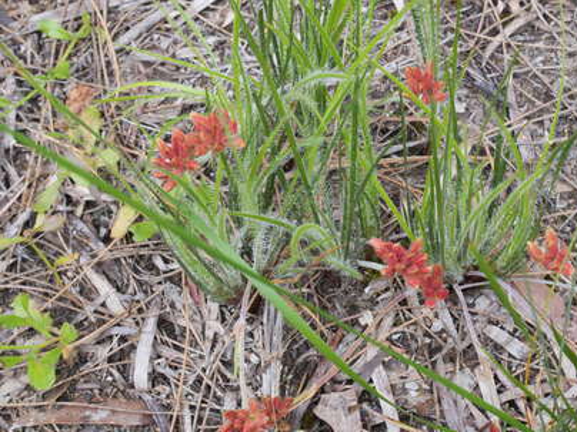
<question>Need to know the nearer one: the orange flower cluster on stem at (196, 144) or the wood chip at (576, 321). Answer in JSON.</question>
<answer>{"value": "orange flower cluster on stem"}</answer>
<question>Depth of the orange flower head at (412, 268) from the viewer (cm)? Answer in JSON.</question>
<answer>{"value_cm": 49.4}</answer>
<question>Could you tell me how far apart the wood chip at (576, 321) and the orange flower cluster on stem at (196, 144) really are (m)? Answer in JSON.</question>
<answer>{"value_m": 0.225}</answer>
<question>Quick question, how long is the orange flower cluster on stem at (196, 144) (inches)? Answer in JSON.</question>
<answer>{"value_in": 1.8}</answer>
